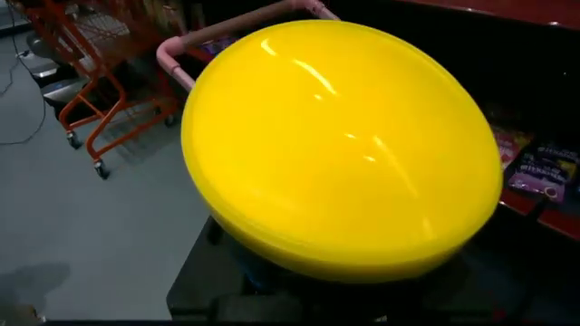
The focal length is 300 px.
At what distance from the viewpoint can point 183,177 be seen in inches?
58.50

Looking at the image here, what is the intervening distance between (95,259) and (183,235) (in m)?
0.383

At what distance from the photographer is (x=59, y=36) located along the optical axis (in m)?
1.377

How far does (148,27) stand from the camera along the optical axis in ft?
5.251

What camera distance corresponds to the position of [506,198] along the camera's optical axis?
72.7 cm

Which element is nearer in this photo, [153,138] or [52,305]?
[52,305]

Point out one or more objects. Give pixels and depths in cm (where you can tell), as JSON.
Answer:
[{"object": "pink cart", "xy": [225, 28], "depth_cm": 60.9}, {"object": "chip can", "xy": [344, 144]}]

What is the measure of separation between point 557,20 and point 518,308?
832 mm

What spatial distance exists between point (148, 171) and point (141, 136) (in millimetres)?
294

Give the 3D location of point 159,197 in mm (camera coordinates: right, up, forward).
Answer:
(-648, -144, 1427)

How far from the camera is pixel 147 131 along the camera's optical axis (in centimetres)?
172.7

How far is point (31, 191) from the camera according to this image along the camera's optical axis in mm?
1533

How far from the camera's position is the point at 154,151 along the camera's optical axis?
5.332 feet

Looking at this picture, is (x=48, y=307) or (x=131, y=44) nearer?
(x=48, y=307)

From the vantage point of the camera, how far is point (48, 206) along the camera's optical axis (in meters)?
1.457

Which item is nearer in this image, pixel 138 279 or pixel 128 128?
pixel 138 279

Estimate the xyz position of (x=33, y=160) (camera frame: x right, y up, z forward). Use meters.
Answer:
(-1.496, 0.045, 1.677)

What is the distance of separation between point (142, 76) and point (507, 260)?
235.1cm
